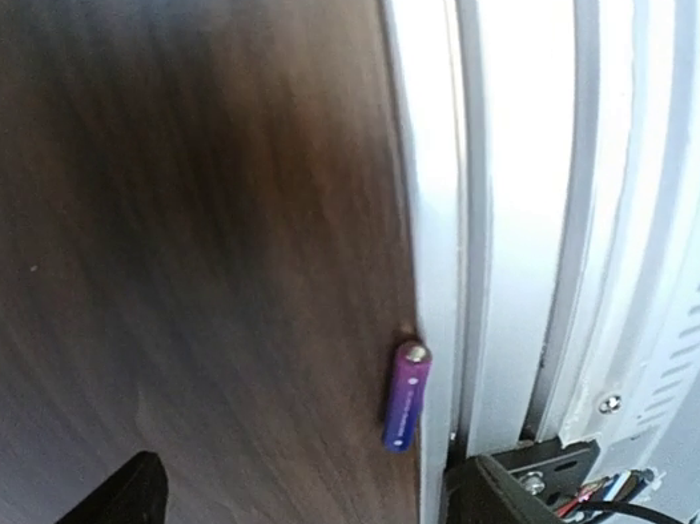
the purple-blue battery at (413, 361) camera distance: 121 mm
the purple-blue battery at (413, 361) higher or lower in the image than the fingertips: higher
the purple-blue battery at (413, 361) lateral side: right
